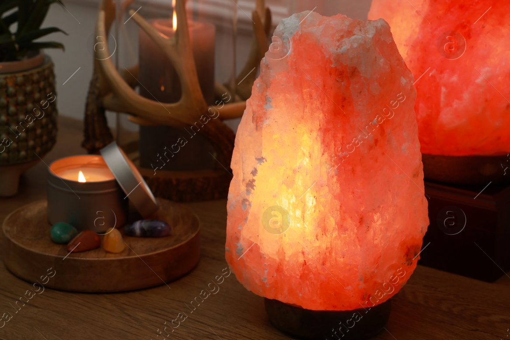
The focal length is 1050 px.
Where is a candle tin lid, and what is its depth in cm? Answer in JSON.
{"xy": [129, 179], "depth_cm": 84.5}
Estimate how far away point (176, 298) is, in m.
0.806
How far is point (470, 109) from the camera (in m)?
0.808
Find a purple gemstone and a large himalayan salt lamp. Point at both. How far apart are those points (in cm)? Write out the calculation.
Purple gemstone: at (148, 228), depth ~ 84.7 cm
Large himalayan salt lamp: at (329, 172), depth ~ 70.7 cm
Offset in the image plane ~ 13.7 cm
Depth offset = 84.7 - 70.7 = 14.0 cm
Distance = sqrt(offset in the image plane**2 + depth offset**2) = sqrt(13.7**2 + 14.0**2) = 19.6 cm
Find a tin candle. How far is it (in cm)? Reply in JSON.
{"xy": [85, 194], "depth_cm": 84.4}
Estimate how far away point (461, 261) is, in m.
0.841
